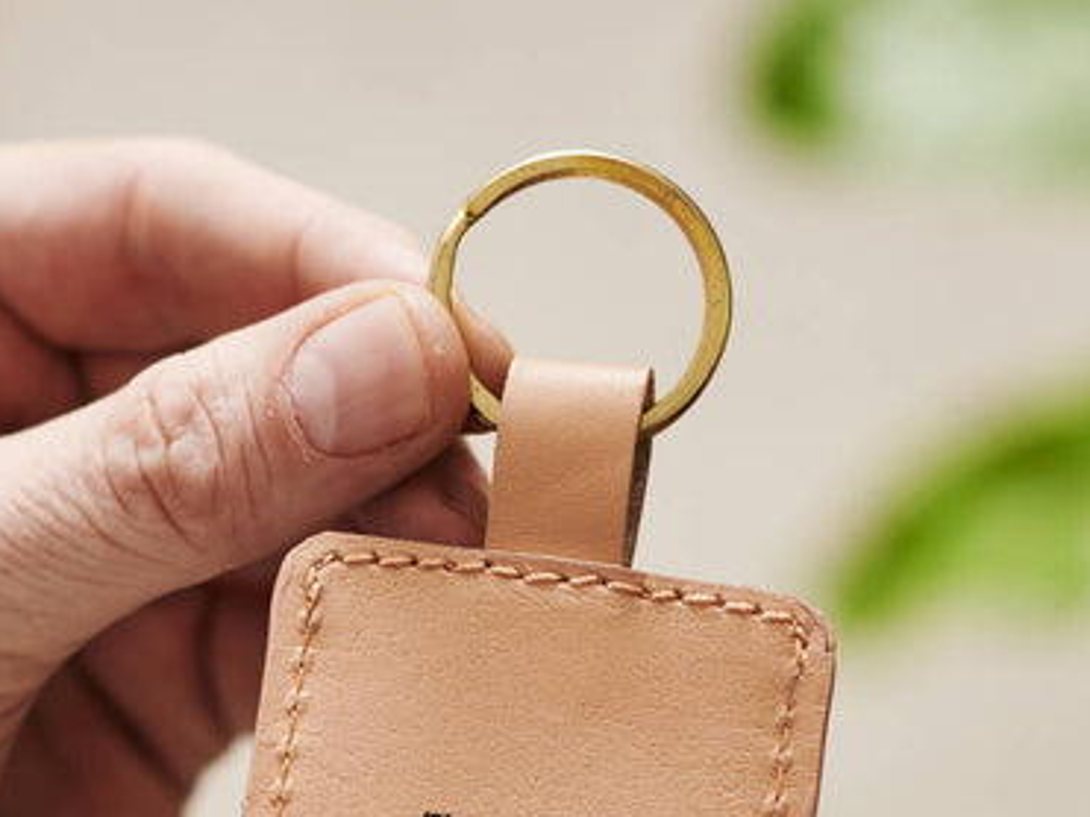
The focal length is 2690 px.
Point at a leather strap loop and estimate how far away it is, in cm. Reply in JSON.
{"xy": [571, 459], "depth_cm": 26.3}
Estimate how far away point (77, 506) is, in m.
0.281
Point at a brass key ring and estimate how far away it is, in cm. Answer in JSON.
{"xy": [644, 189], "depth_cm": 26.6}
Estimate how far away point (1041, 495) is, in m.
0.387
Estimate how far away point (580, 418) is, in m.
0.262
